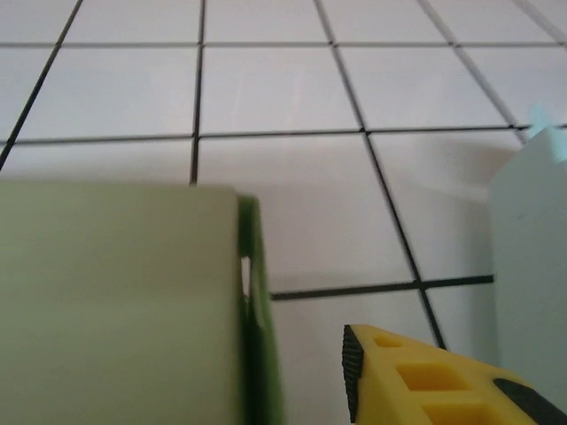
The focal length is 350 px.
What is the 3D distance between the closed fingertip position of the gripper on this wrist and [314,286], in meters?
0.058

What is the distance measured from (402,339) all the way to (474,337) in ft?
0.269

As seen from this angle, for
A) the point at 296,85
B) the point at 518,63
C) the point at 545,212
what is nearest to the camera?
the point at 545,212

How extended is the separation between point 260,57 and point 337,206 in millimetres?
140

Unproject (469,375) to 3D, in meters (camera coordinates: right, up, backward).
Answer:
(0.034, -0.029, -0.064)

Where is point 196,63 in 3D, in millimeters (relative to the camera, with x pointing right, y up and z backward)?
(-61, 107, -243)

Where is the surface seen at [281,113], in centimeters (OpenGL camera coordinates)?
(-0.1, 6.3, -21.6)

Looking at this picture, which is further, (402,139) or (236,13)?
(236,13)

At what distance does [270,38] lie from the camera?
26.8cm

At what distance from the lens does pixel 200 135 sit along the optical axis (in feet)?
0.660

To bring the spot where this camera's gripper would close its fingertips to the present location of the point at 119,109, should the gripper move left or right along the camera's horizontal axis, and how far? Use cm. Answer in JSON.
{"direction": "left", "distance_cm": 10.1}

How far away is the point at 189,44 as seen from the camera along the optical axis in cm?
25.6

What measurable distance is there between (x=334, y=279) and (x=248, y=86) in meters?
0.145

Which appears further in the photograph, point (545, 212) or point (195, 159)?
point (195, 159)

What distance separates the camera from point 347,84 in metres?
0.238

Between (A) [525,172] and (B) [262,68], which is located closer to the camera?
(A) [525,172]

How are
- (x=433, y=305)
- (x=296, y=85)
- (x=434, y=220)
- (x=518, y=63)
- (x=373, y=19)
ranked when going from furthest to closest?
(x=373, y=19)
(x=518, y=63)
(x=296, y=85)
(x=434, y=220)
(x=433, y=305)

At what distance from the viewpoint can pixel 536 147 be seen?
122 millimetres

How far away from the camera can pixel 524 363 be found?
0.113 m

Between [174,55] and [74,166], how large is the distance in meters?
0.115

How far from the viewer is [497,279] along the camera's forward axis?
135mm

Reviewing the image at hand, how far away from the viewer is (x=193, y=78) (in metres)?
0.232

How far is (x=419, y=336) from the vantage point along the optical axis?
5.51 inches

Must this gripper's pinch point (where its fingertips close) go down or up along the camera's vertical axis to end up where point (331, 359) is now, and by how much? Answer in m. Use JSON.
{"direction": "down", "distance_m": 0.020}

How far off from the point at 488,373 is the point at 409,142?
0.164 meters

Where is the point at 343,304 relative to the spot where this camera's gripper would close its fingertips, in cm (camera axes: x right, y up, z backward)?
(2.3, -0.2, -5.3)

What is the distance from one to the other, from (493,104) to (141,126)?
228mm
